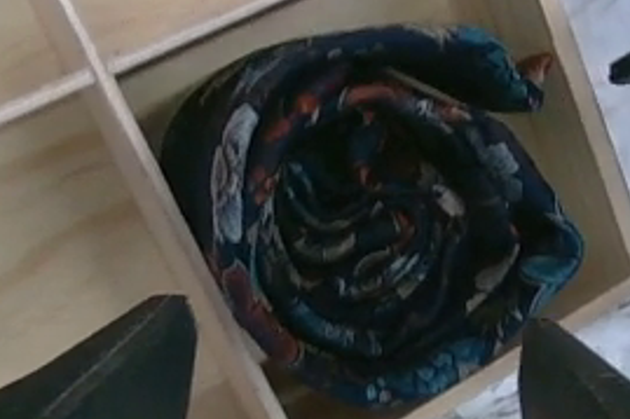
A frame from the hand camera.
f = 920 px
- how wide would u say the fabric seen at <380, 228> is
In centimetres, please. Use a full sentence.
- The fabric seen at <380, 228> is approximately 8.4 centimetres in width.
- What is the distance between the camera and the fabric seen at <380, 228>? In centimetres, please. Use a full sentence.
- The distance from the camera to the fabric seen at <380, 228> is 23.1 centimetres.
